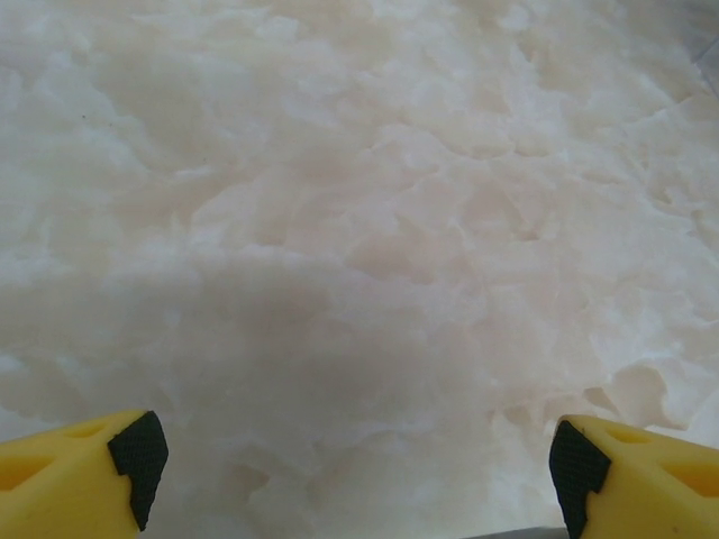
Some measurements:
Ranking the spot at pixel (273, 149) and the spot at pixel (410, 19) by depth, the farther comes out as the spot at pixel (410, 19).
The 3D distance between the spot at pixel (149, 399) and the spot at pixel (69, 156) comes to 9.1 cm.
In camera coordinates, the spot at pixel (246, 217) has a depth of 16.3 cm.
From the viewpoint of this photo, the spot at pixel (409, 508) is 14.0 cm away.
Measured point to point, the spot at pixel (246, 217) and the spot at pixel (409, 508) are 11.4 cm apart.
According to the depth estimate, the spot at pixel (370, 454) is 14.3 cm from the camera.
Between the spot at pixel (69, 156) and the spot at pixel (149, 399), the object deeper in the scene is the spot at pixel (69, 156).
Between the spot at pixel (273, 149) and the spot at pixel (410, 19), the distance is 11.1 cm.
